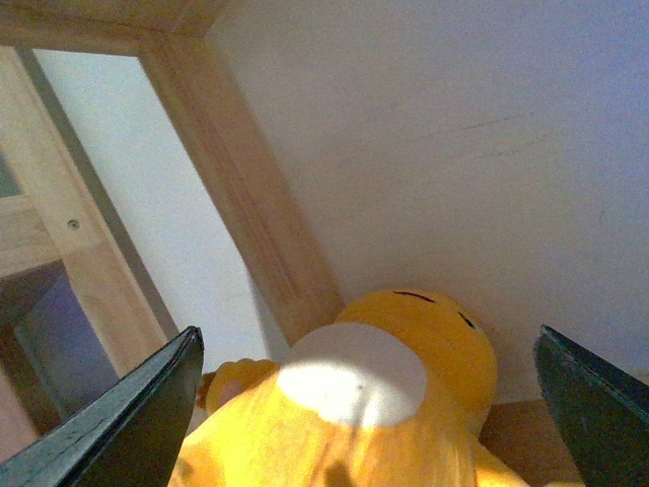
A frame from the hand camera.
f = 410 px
Give the pixel coordinates of the toy. It may not be in the frame, in which case answer 'not visible'.
(365, 407)
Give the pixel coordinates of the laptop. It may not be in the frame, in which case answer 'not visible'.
not visible
How far does the surface at (158, 401) sit from the surface at (46, 80)? Report lengths in meters. Reply in plain English.
The distance separating the surface at (46, 80) and the surface at (158, 401) is roughly 0.694 meters.
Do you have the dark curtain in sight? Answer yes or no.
no
Which of the surface at (323, 258) and the surface at (92, 179) is at the greater distance from the camera? Reply in plain English.
Checking the surface at (323, 258) against the surface at (92, 179), the farther from the camera turns out to be the surface at (92, 179).
Give me the range from the camera to the wooden post at (244, 194). Report lengths in meters. Reply in plain English. It may not be in the frame, in which case answer 'not visible'.
In this image, the depth of the wooden post at (244, 194) is roughly 0.343 meters.
Is there a wall in view? Answer yes or no.
yes
